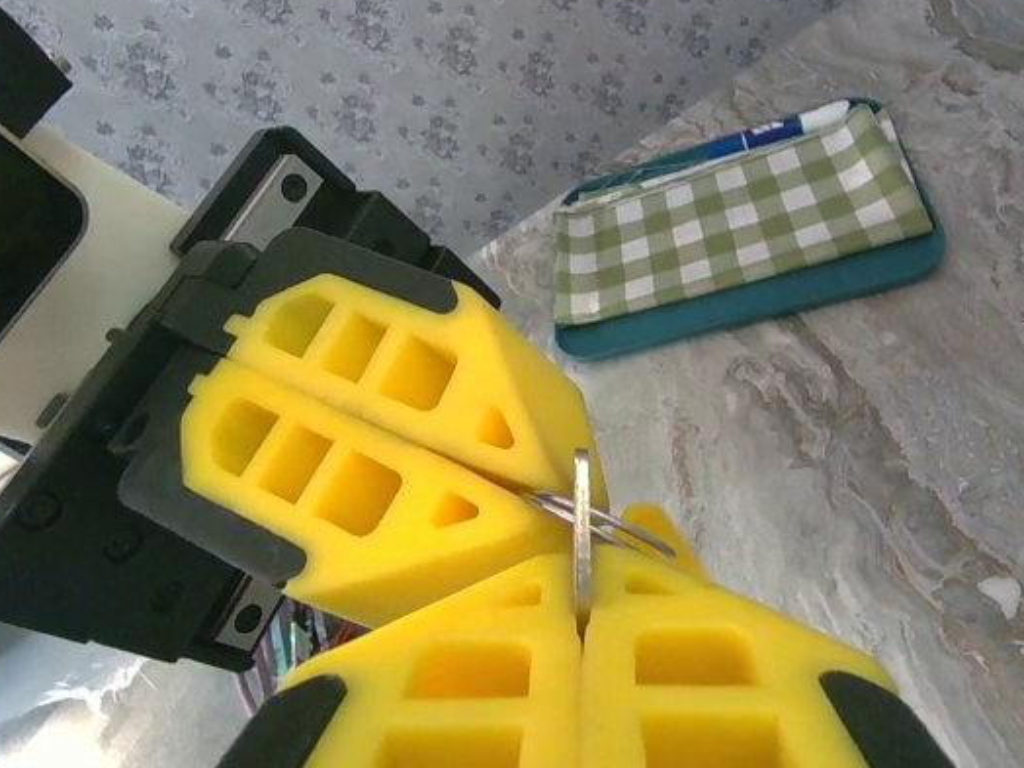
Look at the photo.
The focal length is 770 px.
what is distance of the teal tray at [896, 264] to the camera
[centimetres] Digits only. 55.0
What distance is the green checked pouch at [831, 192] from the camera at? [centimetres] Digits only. 62.0
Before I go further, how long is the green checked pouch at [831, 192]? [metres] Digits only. 0.303
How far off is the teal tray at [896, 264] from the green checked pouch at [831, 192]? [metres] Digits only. 0.096
